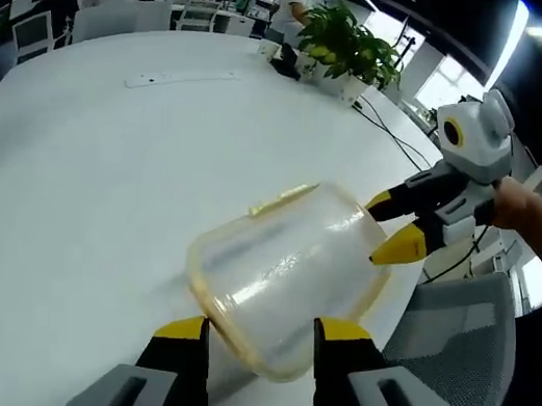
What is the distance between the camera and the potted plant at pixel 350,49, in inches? 20.8 in
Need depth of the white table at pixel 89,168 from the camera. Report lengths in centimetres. 19.2 cm
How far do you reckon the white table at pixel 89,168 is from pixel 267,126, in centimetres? 29.4 cm
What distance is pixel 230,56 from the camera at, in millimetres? 590 mm
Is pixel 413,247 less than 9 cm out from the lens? No
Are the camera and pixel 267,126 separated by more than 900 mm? No
